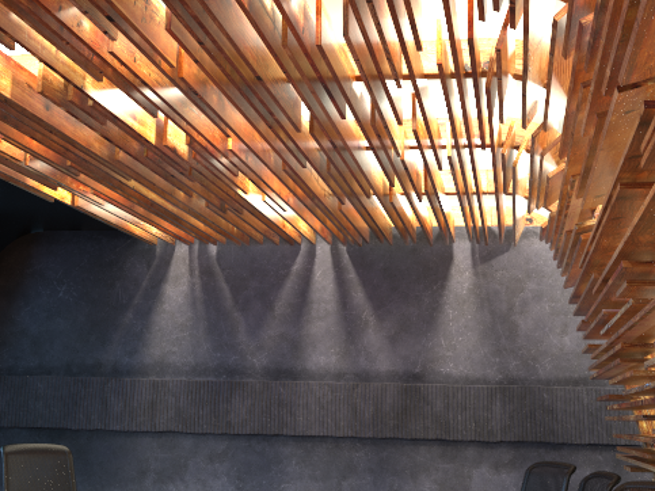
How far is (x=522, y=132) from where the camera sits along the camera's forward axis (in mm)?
7471

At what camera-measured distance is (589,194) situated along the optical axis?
19.0 ft

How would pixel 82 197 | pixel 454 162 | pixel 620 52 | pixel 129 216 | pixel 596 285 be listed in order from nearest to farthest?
pixel 620 52, pixel 596 285, pixel 454 162, pixel 82 197, pixel 129 216

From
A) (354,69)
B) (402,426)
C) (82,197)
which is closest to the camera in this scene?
(354,69)

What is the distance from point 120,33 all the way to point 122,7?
0.65m

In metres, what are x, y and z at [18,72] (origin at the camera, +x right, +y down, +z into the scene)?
(-1.56, -0.86, 5.87)

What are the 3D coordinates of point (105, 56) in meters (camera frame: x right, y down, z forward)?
(-0.97, -0.81, 5.10)

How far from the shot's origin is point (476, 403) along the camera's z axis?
10.5m

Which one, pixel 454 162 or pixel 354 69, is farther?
pixel 454 162

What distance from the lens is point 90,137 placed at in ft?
22.8

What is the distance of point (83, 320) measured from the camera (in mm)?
11169

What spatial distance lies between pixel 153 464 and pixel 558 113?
6287mm

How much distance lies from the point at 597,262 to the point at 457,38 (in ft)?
7.19

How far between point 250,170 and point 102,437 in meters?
4.36

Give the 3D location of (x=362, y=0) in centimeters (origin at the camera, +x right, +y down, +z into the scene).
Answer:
(14, -95, 458)

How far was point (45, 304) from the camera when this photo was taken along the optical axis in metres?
11.2

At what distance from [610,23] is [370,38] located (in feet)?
4.48

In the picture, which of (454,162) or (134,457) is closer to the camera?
(454,162)

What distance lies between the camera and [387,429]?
10613mm

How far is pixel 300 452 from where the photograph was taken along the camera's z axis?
422 inches

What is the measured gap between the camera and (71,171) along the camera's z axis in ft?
25.0

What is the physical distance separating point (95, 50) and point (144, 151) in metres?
2.18

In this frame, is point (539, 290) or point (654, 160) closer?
point (654, 160)
